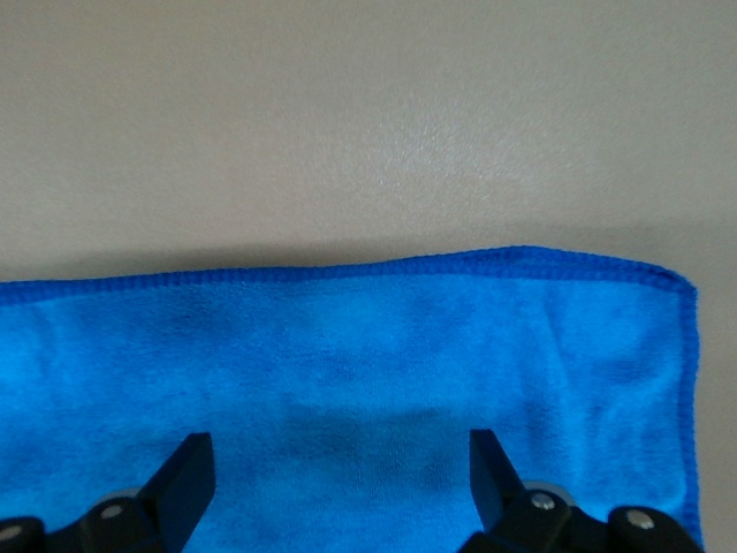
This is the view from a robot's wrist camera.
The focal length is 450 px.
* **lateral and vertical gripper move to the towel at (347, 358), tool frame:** right by 2 mm, then up by 29 mm
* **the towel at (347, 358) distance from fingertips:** 30 mm
